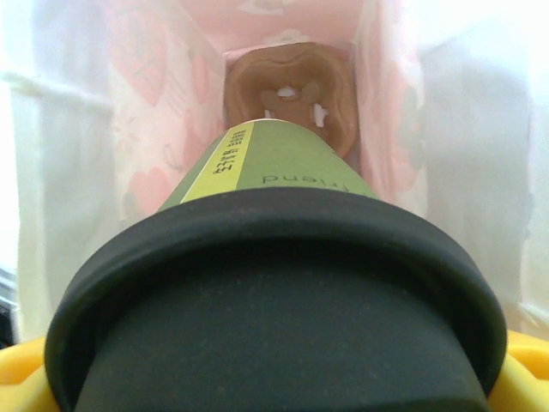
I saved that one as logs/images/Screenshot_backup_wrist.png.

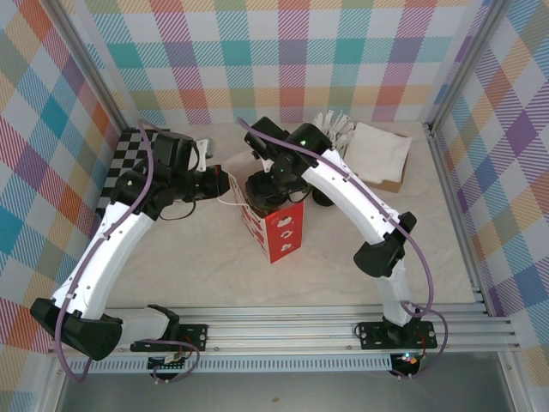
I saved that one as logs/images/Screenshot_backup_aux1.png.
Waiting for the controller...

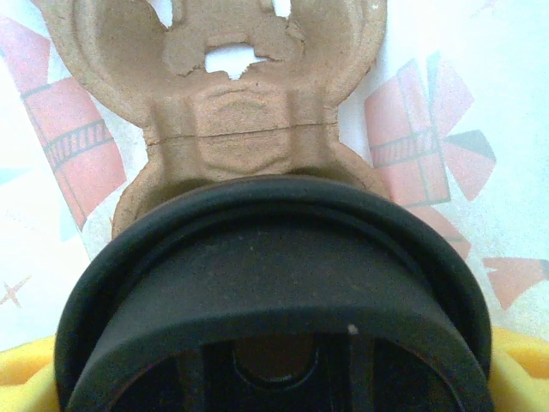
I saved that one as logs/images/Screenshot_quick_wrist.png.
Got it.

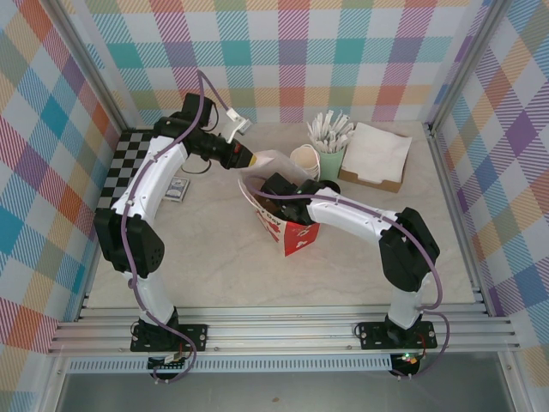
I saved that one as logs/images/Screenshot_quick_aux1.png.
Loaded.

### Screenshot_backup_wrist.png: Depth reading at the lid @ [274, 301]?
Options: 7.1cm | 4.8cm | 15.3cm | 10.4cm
4.8cm

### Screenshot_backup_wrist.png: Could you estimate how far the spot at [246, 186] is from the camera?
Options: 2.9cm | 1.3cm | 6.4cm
6.4cm

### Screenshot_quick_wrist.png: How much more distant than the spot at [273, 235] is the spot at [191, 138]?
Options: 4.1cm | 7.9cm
4.1cm

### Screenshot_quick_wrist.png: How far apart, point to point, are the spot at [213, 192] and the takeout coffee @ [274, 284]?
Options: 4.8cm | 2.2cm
2.2cm

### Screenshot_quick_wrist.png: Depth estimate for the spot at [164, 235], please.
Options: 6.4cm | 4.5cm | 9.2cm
6.4cm

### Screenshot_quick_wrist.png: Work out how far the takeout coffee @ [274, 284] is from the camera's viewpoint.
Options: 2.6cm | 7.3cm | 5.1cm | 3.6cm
5.1cm

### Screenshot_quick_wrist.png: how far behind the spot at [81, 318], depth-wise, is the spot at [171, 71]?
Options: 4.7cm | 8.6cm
4.7cm

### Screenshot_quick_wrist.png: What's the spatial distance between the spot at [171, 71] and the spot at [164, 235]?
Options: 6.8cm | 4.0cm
6.8cm

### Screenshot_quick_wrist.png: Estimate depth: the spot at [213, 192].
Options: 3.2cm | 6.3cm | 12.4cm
6.3cm

